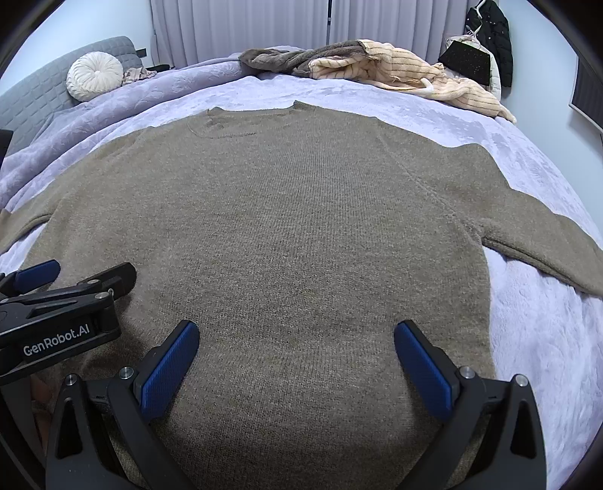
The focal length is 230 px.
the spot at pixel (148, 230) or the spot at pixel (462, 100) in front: the spot at pixel (148, 230)
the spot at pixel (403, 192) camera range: 15 cm
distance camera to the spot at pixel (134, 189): 17 cm
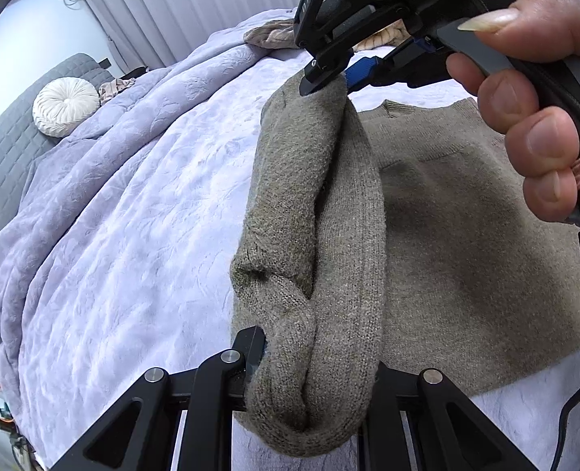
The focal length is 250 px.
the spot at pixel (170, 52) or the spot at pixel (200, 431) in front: the spot at pixel (200, 431)
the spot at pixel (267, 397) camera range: 6 cm
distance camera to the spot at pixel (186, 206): 26 cm
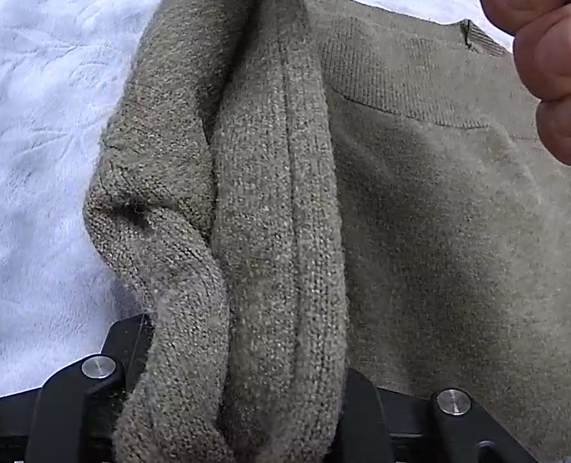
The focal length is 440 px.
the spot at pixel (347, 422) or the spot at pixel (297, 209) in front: the spot at pixel (347, 422)
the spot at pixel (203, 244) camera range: 9 cm
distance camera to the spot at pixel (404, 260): 16 cm
